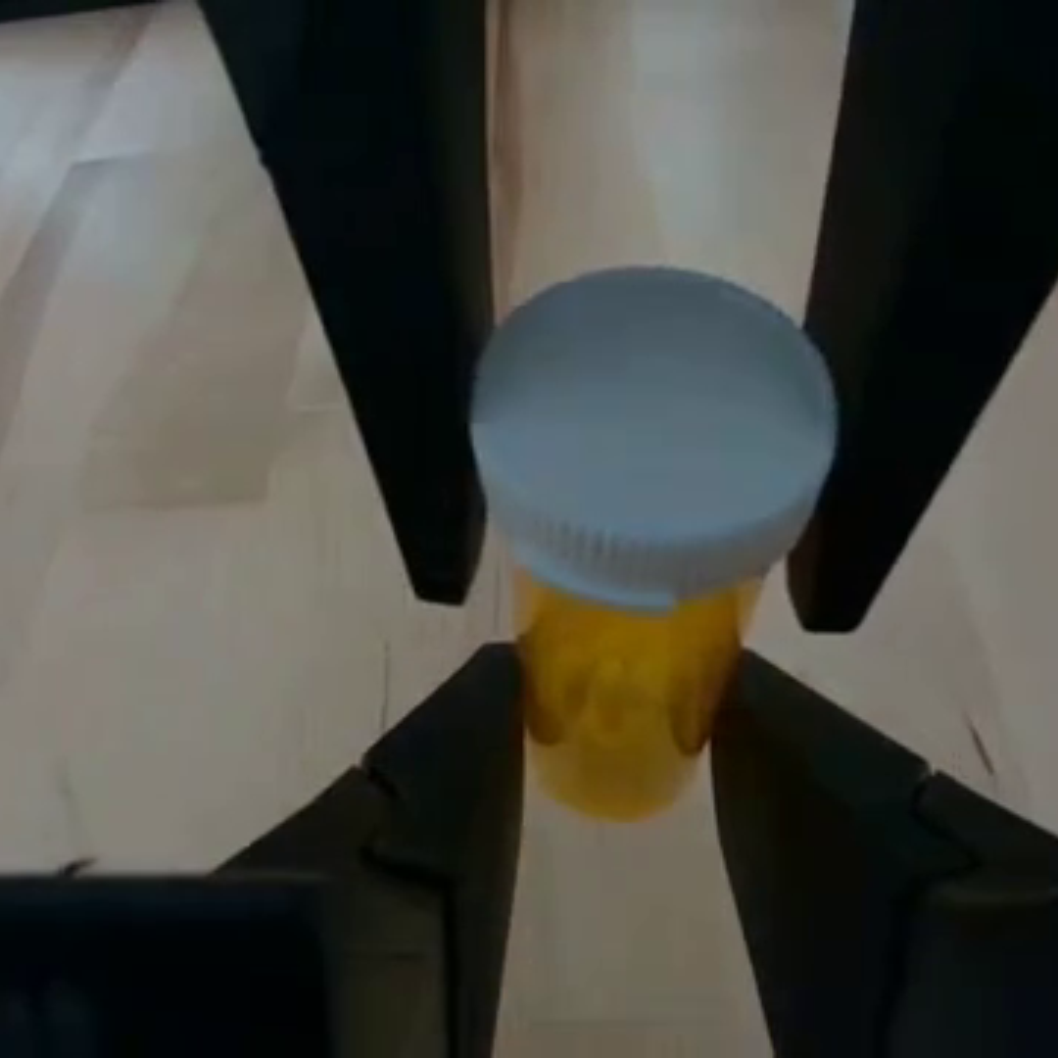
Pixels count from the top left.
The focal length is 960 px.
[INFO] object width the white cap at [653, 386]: 25 mm
